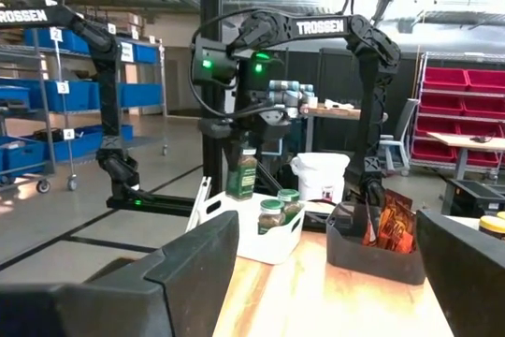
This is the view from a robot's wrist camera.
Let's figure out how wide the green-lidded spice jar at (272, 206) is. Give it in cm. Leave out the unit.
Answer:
4.5
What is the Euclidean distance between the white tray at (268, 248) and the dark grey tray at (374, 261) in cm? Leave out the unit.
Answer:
19.2
